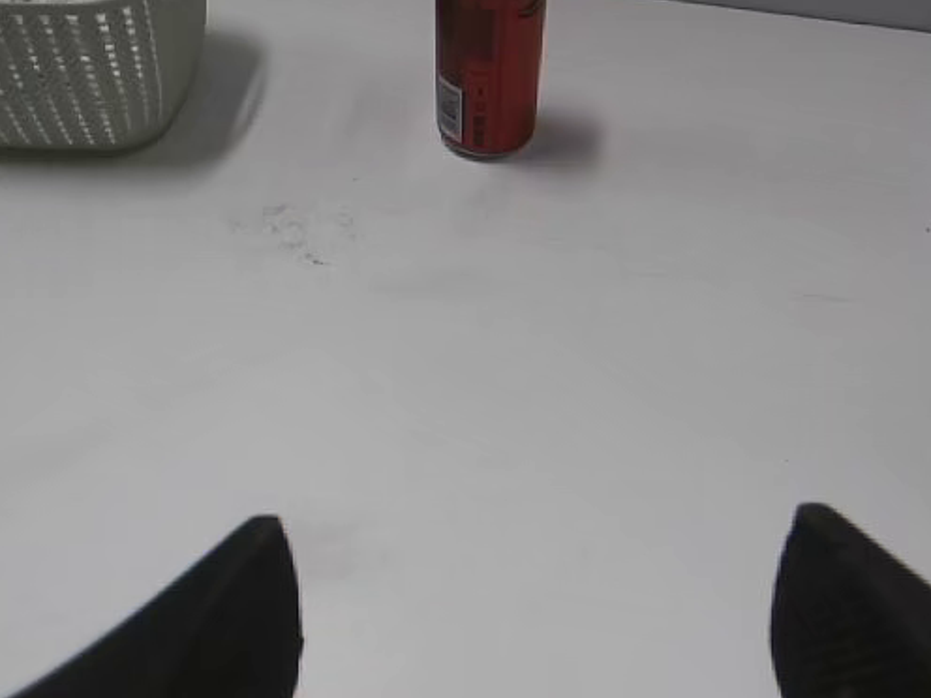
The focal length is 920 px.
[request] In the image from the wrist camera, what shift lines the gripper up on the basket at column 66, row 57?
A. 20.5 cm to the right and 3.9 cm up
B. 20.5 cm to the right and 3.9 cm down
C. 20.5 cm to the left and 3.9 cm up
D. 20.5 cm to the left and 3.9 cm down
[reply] C. 20.5 cm to the left and 3.9 cm up
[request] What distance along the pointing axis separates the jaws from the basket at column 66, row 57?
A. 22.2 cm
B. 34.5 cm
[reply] B. 34.5 cm
